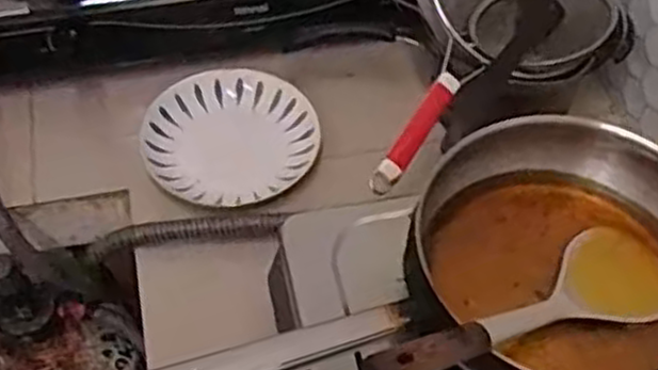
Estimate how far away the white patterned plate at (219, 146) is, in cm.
98.9
